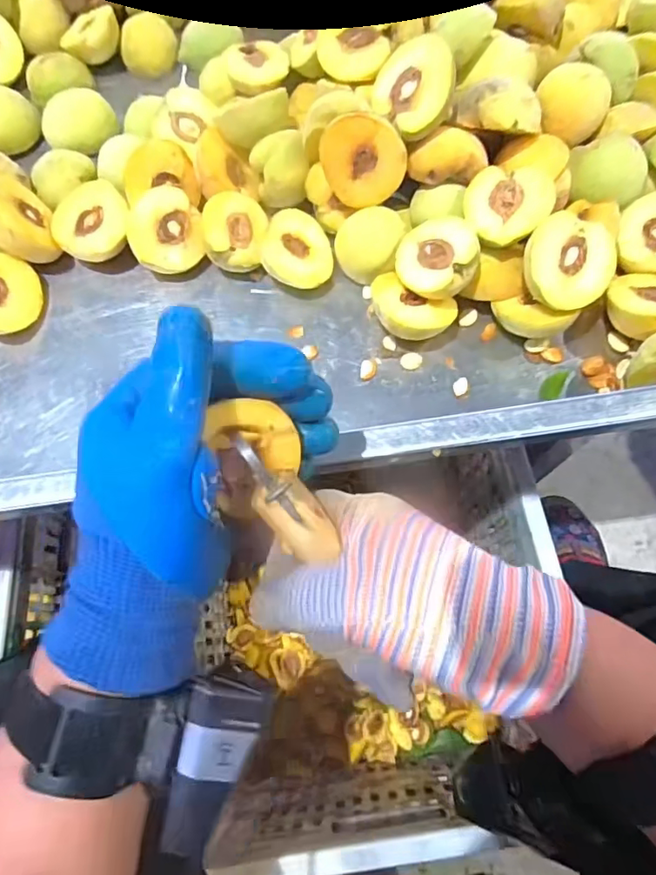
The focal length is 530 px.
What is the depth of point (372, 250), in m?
0.402
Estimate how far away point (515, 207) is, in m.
0.357
